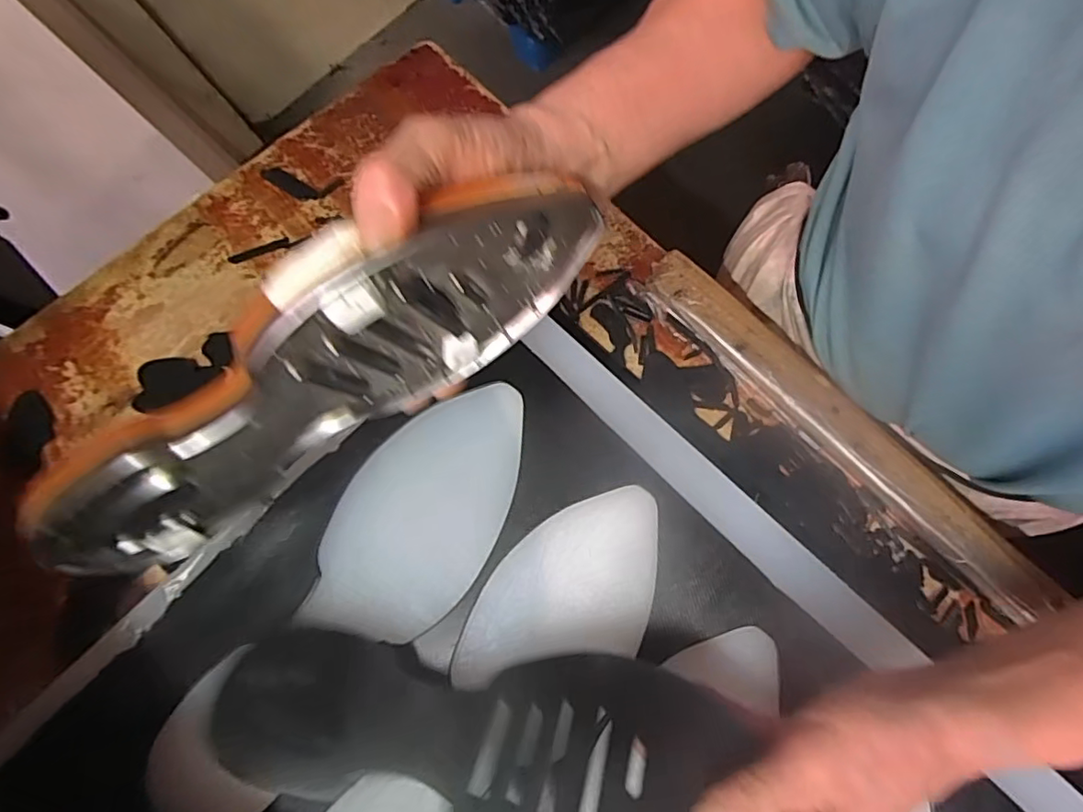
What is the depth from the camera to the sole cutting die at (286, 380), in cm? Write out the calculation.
Opposite edges: (23, 541), (582, 188)
Real size across the view ~ 31.0 cm
Size in pixels = sqrt((582 - 23)**2 + (541 - 188)**2) = 661 px
Focal length ~ 580 px
Distance from the camera = focal length * real size / size in pixels = 580 * 31.0 / 661 = 27.2 cm
